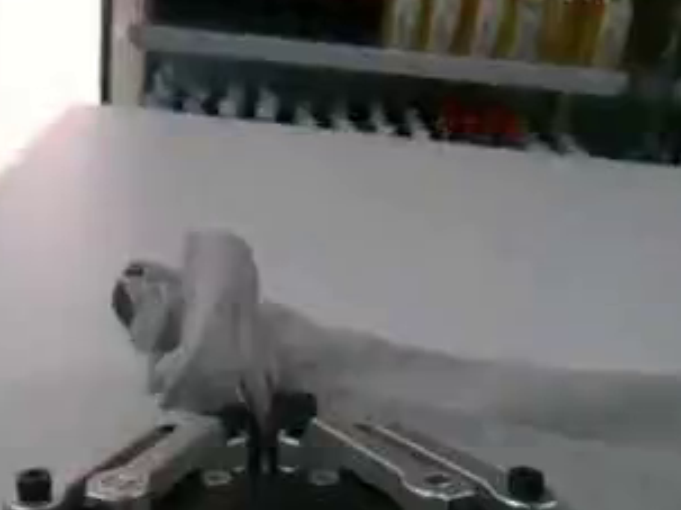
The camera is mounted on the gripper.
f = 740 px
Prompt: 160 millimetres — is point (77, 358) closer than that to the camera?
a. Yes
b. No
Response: b

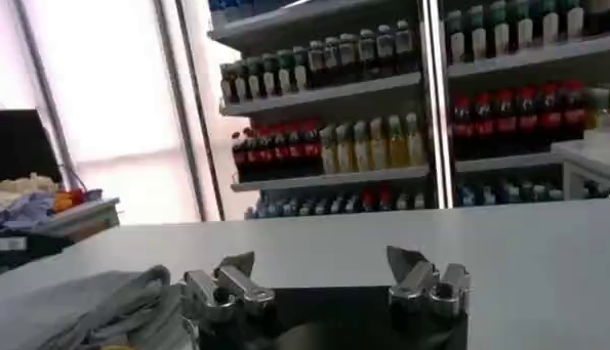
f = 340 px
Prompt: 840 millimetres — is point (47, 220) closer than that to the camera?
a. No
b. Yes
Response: a

